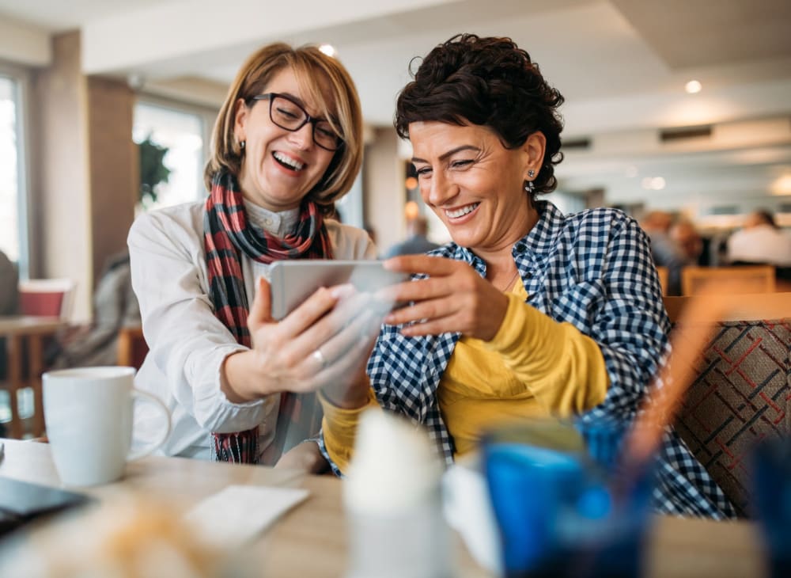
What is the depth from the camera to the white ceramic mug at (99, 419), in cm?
75.0
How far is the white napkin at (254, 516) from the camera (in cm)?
66.2
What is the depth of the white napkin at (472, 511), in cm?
52.1
